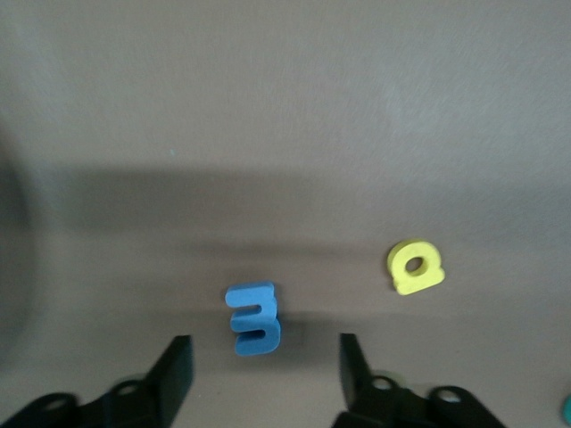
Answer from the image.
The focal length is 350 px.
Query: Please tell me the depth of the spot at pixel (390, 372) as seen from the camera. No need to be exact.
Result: 19 centimeters.
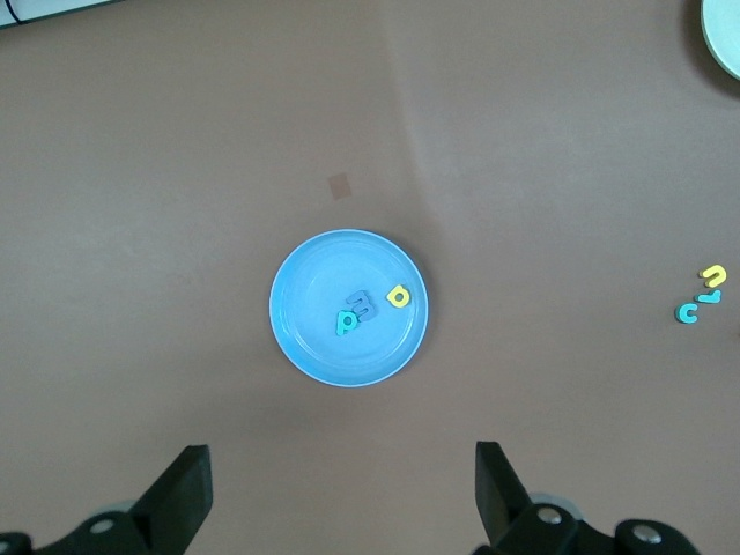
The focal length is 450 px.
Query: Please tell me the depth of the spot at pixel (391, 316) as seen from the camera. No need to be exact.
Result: 57 centimeters.
